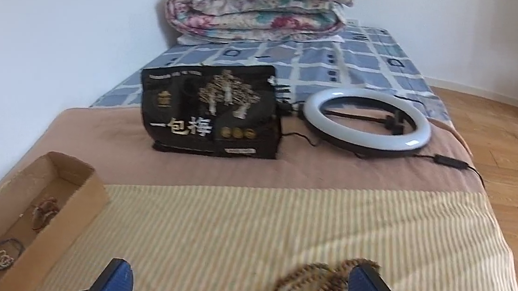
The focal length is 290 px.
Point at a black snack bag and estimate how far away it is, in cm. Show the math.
Location: (208, 110)
Opposite edges: (211, 66), (211, 155)
Size in the image = 155 - 66 = 89 px
Actual size ≈ 14.6 cm
Distance = focal length · actual size / size in the image = 290 · 14.6 / 89 = 47.6 cm
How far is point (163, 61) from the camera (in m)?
1.035
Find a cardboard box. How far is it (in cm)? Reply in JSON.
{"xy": [65, 178], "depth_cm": 46.6}
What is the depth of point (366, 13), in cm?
123.0
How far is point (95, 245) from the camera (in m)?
0.359
